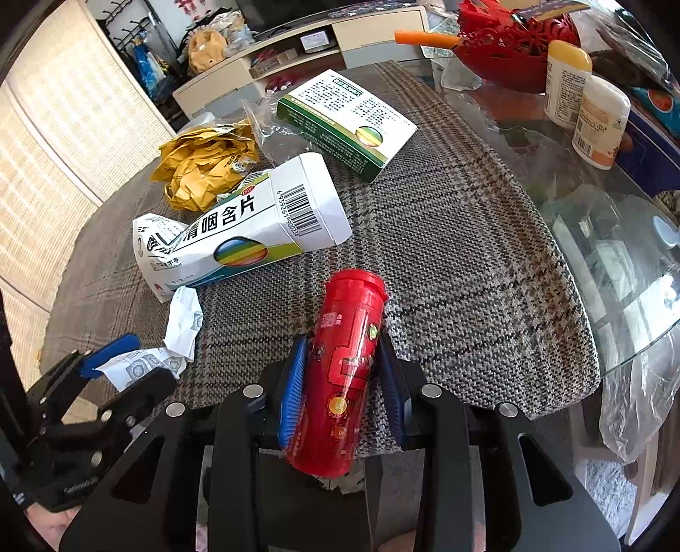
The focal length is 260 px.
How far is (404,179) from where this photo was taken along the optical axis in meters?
0.179

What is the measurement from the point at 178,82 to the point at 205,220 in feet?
6.445

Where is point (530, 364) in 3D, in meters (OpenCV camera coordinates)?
(0.093, 0.042, 0.098)

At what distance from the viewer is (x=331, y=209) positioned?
0.416ft

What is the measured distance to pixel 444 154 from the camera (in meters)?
0.181

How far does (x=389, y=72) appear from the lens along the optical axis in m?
0.301

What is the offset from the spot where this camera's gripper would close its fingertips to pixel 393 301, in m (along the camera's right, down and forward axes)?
(0.028, -0.025, 0.007)

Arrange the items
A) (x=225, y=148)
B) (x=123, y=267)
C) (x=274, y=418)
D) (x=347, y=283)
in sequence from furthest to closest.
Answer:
(x=123, y=267), (x=225, y=148), (x=347, y=283), (x=274, y=418)

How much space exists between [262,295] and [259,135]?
104 mm

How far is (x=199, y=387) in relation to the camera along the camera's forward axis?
0.477 feet

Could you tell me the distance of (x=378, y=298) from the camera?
11.6 centimetres

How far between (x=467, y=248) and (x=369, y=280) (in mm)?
67

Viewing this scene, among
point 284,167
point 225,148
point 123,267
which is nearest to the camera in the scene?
point 284,167

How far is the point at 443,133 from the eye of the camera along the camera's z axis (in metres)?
0.196

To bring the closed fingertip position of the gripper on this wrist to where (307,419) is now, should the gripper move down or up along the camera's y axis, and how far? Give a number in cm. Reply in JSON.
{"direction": "down", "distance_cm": 1.9}

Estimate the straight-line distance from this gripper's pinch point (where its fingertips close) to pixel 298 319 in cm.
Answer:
3.4

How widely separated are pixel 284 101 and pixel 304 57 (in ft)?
4.574

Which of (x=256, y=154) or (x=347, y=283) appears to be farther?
(x=256, y=154)

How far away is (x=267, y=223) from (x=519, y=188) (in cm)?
16.1

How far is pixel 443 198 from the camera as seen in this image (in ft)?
0.525

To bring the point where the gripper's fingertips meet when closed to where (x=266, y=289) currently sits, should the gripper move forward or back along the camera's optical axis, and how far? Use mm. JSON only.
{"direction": "forward", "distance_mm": 38}

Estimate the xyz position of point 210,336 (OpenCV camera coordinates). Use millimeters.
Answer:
(-89, 39, 163)

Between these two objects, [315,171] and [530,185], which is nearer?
[315,171]

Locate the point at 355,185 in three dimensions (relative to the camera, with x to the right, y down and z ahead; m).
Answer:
(0.012, -0.071, 0.190)

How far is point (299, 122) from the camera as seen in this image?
0.539 ft

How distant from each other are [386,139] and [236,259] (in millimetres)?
134

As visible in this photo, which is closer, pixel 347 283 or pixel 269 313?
pixel 347 283
